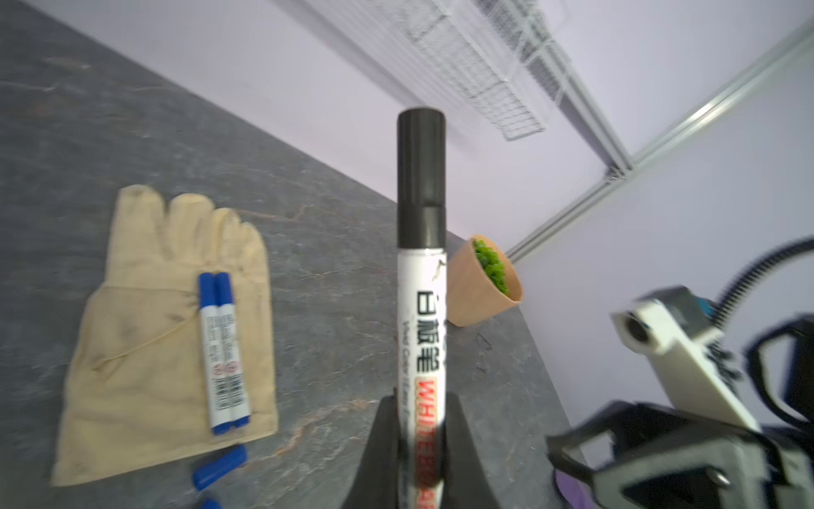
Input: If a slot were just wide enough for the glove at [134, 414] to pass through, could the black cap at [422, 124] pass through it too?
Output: yes
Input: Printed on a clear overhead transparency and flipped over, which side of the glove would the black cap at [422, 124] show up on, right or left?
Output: left
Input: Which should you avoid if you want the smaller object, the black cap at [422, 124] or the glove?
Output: the glove
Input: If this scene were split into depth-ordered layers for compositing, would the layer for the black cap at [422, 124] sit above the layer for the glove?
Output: yes
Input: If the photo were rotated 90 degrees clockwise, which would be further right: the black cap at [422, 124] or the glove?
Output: the black cap
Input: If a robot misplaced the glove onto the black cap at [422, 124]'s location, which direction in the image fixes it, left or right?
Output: left
